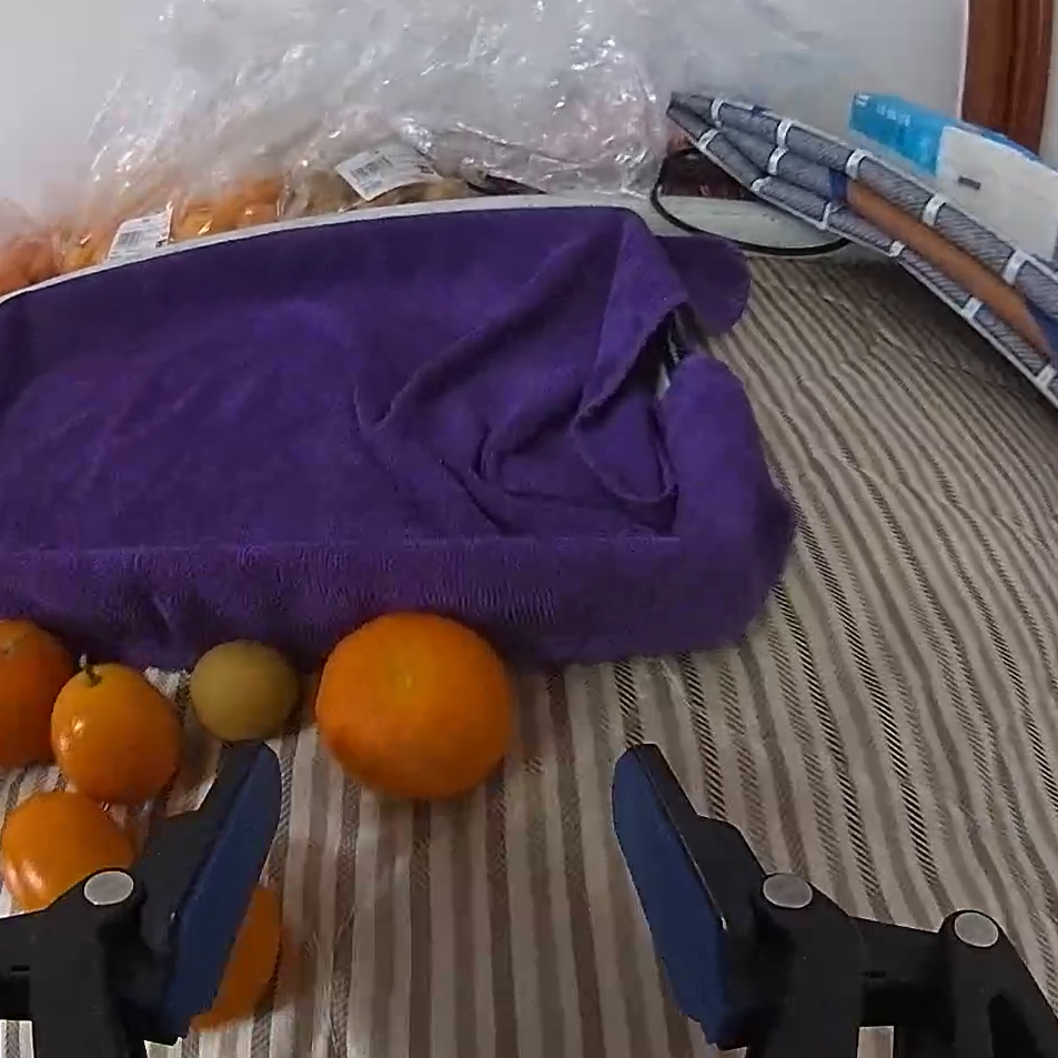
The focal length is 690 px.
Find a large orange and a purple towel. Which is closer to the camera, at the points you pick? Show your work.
Large orange: pixel (415, 703), depth ≈ 12.9 cm
Purple towel: pixel (310, 447), depth ≈ 21.8 cm
Depths: 12.9 < 21.8
Closer to the camera: large orange
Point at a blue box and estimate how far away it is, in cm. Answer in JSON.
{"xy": [907, 132], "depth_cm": 25.2}
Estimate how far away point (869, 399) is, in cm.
21.4
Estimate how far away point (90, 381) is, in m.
0.281
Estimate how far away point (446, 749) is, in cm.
12.8
